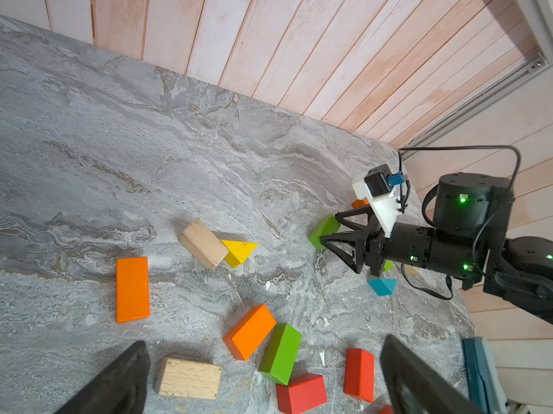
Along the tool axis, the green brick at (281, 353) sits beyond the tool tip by 12.3 cm.
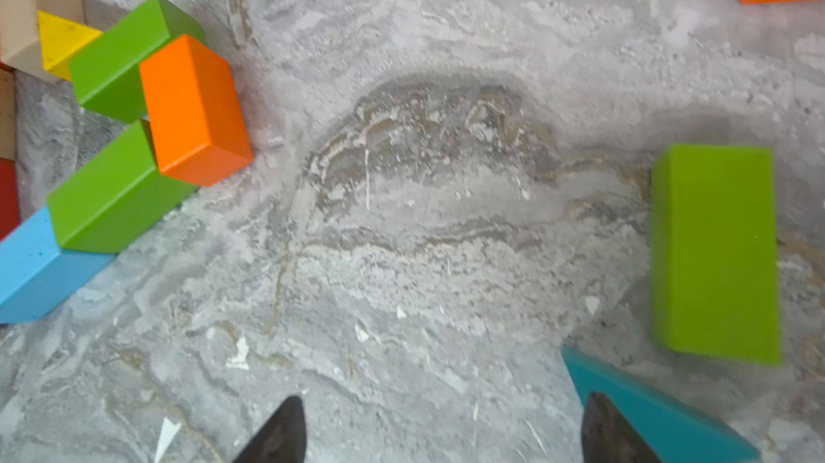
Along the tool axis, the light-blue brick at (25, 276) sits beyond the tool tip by 10.1 cm.
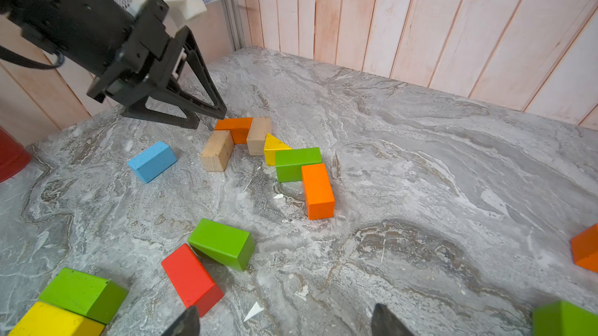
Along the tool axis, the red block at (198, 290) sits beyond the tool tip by 7.6 cm.
